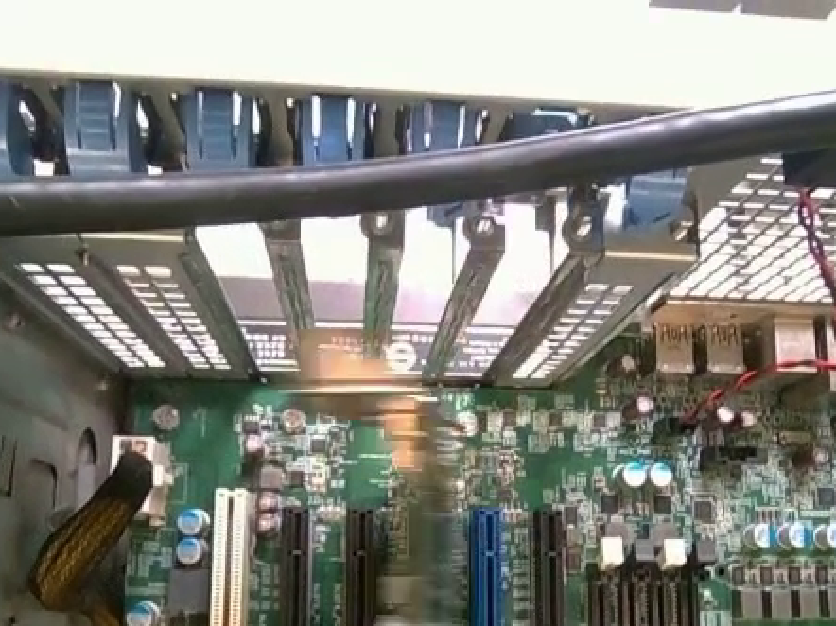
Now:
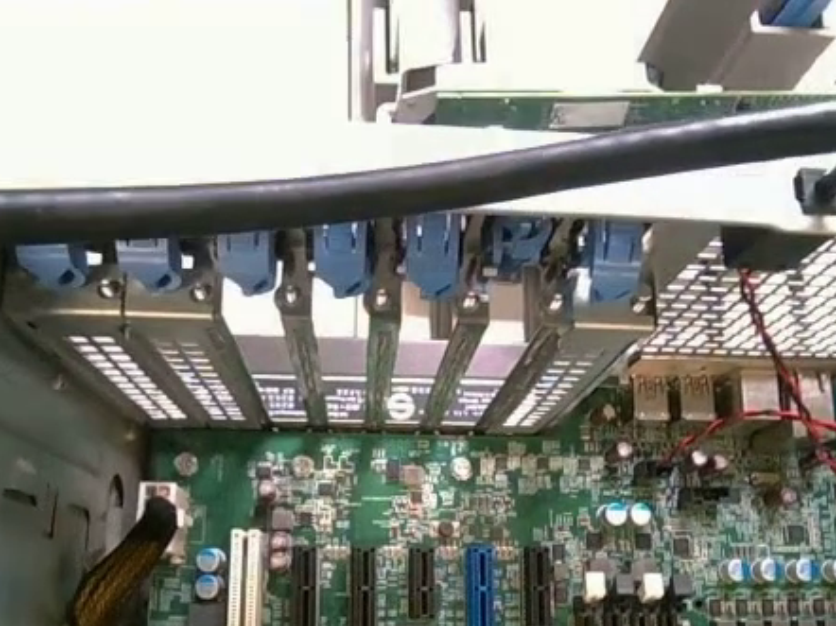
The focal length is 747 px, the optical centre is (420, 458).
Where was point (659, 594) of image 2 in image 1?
[680, 561]
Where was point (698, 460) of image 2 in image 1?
[725, 417]
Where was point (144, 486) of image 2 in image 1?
[118, 441]
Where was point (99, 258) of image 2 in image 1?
[50, 168]
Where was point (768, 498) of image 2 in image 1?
[798, 458]
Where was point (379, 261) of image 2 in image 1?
hidden
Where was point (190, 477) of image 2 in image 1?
[170, 432]
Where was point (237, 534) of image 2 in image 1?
[222, 493]
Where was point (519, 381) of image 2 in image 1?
[534, 323]
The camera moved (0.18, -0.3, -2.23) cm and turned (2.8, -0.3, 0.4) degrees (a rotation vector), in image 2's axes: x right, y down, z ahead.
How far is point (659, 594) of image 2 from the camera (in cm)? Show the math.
Match in image 1: (680, 561)
Lens distortion: small
Without the rotation = (680, 561) rotated by (-2.8, 0.3, -0.4) degrees = (687, 597)
Shift in x = 687 − 659 = 28 px
Pixels from centre = 687 − 420 = 267 px
Depth = (focal length × move right − pixels from centre × move ahead) / shift = (747 × 0.18 − 267 × (-2.23)) / 28 = (134.46 − (-595.41)) / 28 = 729.87 / 28 = 26.1 cm
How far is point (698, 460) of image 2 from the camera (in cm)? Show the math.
Match in image 1: (725, 417)
Lens distortion: small
Without the rotation = (725, 417) rotated by (-2.8, 0.3, -0.4) degrees = (729, 451)
Shift in x = 729 − 698 = 31 px
Pixels from centre = 729 − 420 = 309 px
Depth = (focal length × move right − pixels from centre × move ahead) / shift = (747 × 0.18 − 309 × (-2.23)) / 31 = (134.46 − (-689.07)) / 31 = 823.53 / 31 = 26.6 cm
